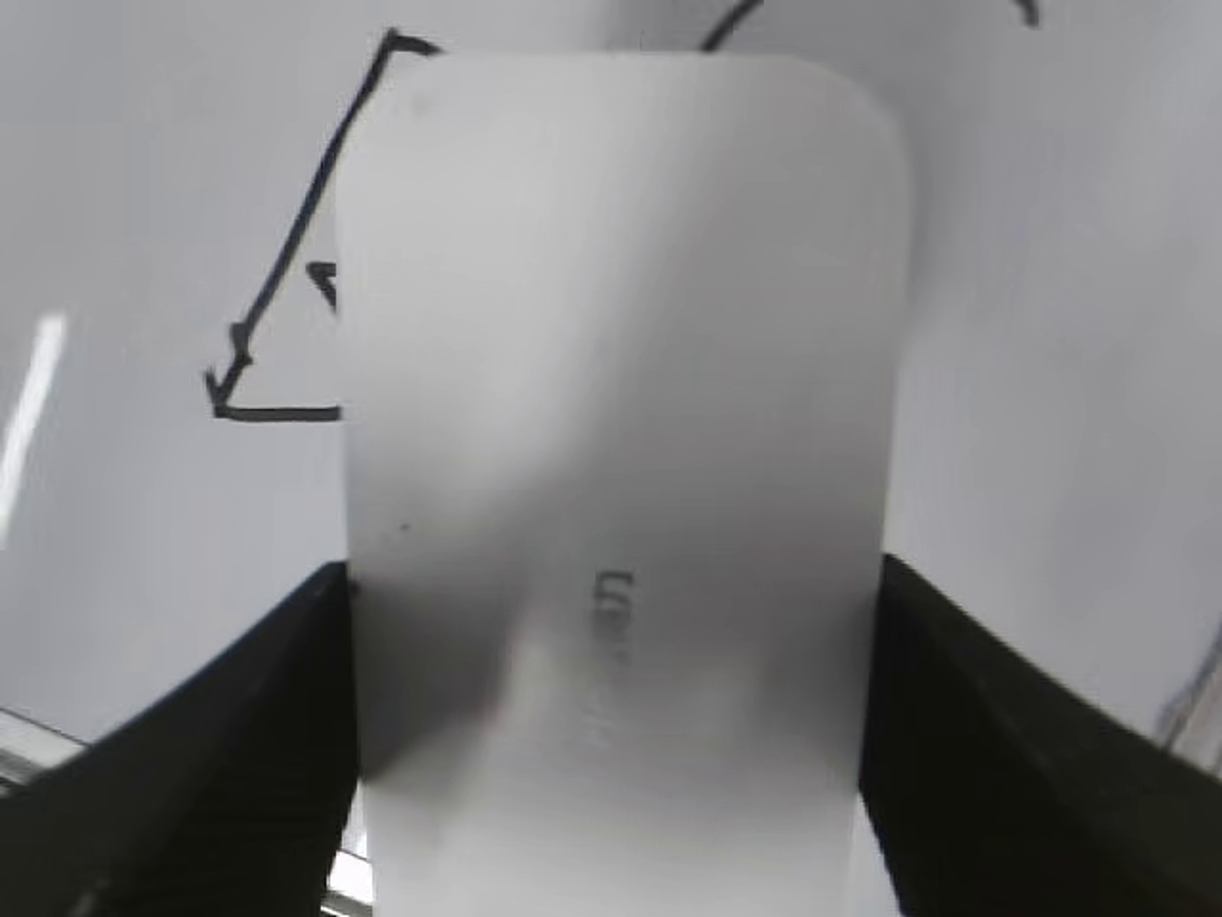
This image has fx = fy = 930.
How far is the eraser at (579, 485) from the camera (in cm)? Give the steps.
Real span ≈ 5.7 cm
Opposite edges: (348, 485), (884, 485)
Span in the image = 884 − 348 = 536 px
Distance from the camera = focal length × real span / span in the image = 930 × 5.7 / 536 = 9.9 cm
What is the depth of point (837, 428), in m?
0.098
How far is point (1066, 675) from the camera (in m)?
0.241
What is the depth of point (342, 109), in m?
0.238
